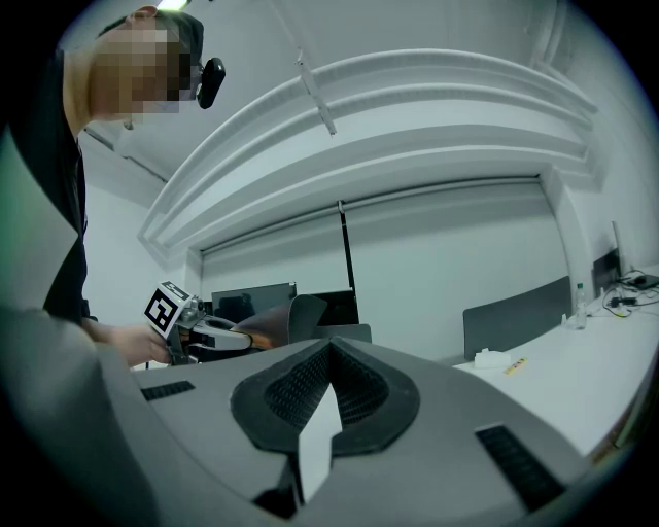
Q: How much extra distance from the camera does the surface at x=343, y=227 have compared with the surface at x=402, y=261?
A: Roughly 16.9 cm.
Q: Need to know if the surface at x=235, y=214 is further from the camera than the surface at x=209, y=337.
A: Yep.
Q: checking depth order, the surface at x=360, y=349 or the surface at x=306, y=246 nearer the camera?
A: The surface at x=360, y=349.
Q: The surface at x=311, y=246: more than 50 cm from the lens or not?
A: Yep.
Q: Checking: how far is the surface at x=209, y=337 from the surface at x=402, y=261?
A: Roughly 95.4 cm.
